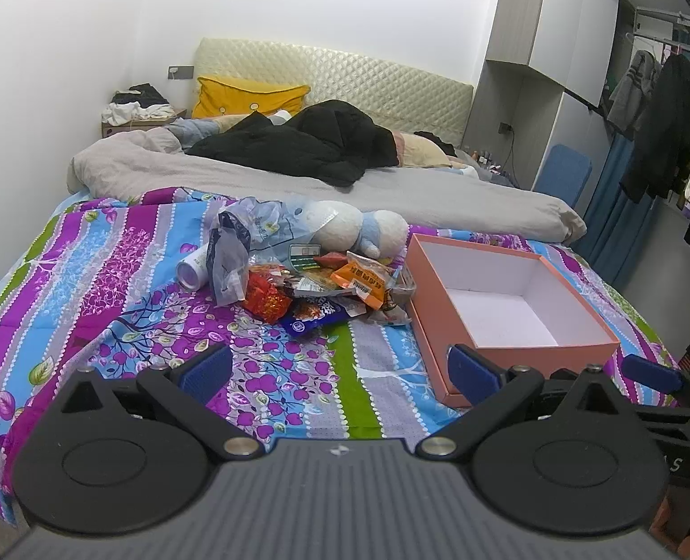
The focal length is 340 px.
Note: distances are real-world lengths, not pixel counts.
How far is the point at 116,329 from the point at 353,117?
39.64 inches

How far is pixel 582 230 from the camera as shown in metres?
1.162

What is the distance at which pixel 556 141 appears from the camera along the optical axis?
5.864 ft

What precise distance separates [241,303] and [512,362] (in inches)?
16.48

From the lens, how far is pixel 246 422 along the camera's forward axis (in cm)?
36.1

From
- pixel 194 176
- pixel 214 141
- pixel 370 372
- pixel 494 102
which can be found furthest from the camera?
pixel 494 102

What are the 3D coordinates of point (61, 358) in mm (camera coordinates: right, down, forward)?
(-395, 115, 334)

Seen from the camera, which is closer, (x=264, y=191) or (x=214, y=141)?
(x=264, y=191)

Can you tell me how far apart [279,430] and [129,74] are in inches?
89.79

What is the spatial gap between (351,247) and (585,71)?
7.240ft

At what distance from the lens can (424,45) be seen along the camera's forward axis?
1.792 metres

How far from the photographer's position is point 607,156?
191.3cm

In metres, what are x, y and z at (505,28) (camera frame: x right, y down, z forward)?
(1.069, -1.650, 1.557)

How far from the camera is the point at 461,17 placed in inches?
65.97

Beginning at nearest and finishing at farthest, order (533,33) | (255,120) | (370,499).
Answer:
(370,499)
(255,120)
(533,33)

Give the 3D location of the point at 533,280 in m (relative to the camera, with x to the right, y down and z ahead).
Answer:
(0.440, 0.003, 0.700)

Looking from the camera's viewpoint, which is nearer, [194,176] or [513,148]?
[194,176]

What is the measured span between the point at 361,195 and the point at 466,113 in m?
1.650

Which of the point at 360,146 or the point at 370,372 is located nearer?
the point at 370,372

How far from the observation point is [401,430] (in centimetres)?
39.4

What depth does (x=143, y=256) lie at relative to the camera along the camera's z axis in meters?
0.566

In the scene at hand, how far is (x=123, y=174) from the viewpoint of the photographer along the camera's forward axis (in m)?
0.727

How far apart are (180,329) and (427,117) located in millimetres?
2094
